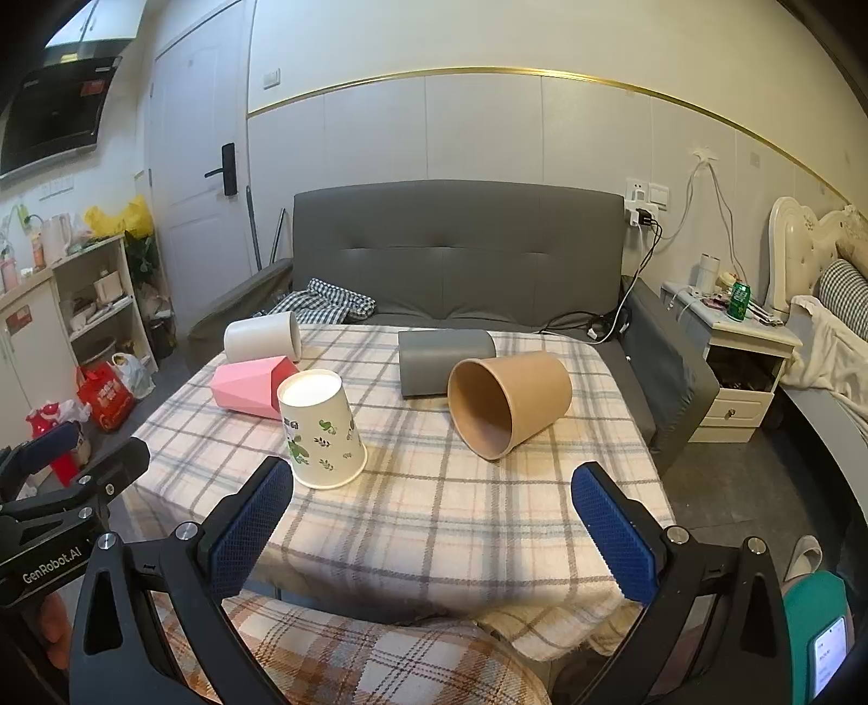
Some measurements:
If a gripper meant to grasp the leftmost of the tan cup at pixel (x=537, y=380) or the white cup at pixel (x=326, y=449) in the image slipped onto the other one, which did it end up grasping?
The tan cup
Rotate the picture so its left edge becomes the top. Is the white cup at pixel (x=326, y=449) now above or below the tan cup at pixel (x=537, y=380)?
Above
